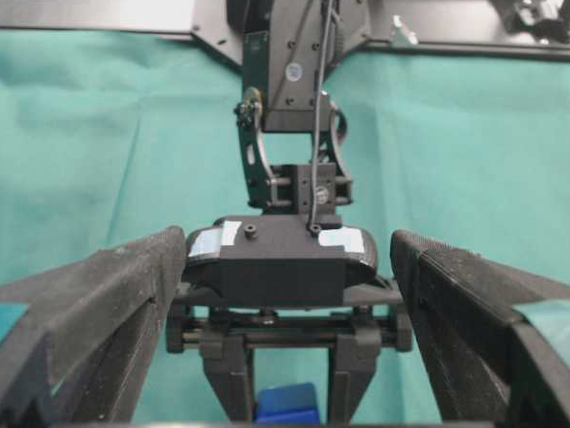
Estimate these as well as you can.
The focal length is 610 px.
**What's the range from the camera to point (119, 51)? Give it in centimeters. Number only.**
64.7

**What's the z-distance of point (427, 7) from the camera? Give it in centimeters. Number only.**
73.9

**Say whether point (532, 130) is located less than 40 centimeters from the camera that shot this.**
no

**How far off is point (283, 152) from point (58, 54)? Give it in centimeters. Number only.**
26.8

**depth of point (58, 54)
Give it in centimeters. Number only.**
63.7

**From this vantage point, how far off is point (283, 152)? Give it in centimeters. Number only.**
57.1

